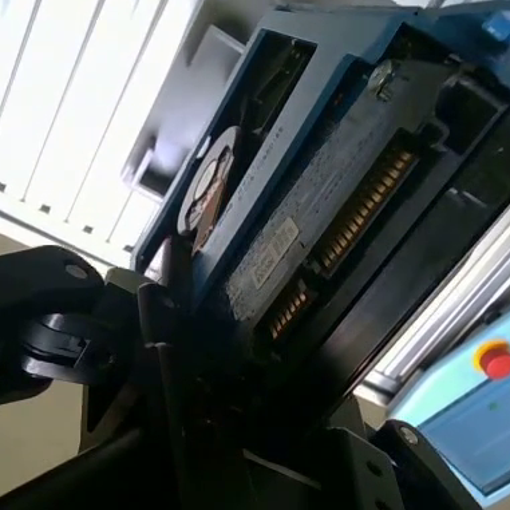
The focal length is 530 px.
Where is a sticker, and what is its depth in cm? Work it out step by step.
Pixel: (285, 236)
Endpoints: (254, 280), (293, 224)
Size in pixels = sqrt((293 - 254)^2 + (280 - 224)^2) = 68 px
Actual size ≈ 1.5 cm
Distance from the camera = focal length * actual size / size in pixels = 530 * 1.5 / 68 = 11.7 cm
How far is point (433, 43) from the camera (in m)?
0.092
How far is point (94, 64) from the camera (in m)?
0.399
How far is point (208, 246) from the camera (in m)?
0.143
